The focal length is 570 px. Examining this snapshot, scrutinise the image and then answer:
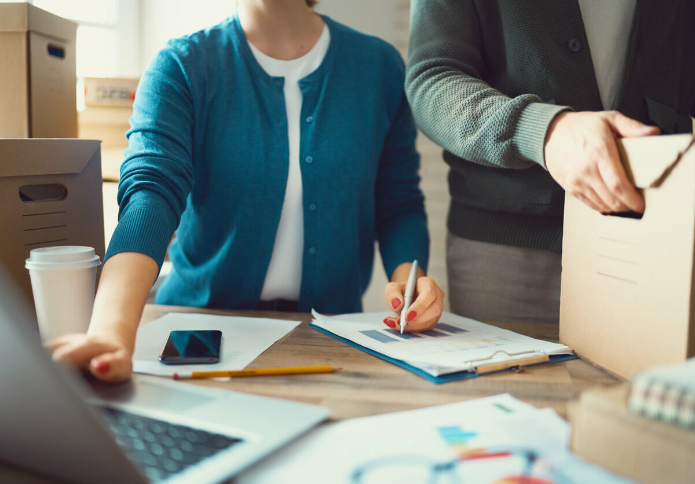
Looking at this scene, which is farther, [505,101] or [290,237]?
[290,237]

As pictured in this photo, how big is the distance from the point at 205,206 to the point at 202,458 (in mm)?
784

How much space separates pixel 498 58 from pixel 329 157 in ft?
1.27

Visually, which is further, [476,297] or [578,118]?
[476,297]

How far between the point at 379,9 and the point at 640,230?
5.58 feet

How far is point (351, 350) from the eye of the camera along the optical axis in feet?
2.70

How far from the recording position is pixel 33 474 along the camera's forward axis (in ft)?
1.54

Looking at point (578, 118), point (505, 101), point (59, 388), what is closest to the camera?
point (59, 388)

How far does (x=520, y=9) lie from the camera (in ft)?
3.44

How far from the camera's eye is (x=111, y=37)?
2375mm

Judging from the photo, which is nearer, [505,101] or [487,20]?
[505,101]

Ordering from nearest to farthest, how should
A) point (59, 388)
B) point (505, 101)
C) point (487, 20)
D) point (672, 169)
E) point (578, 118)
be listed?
point (59, 388), point (672, 169), point (578, 118), point (505, 101), point (487, 20)

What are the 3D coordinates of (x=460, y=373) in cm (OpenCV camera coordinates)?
(14, 17, 72)

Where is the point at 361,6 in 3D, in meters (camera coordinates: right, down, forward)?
(0.05, -0.87, 2.12)

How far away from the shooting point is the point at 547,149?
0.79m

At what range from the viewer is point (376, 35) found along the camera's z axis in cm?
214

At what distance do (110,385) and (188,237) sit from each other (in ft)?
2.04

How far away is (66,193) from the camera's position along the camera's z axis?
1.06m

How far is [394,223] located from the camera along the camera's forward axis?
130 centimetres

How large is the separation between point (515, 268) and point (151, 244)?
72 cm

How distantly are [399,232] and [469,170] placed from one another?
0.20 metres

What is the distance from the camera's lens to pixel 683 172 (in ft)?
1.95

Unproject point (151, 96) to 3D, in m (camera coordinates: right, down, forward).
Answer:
(-0.36, -0.27, 1.06)
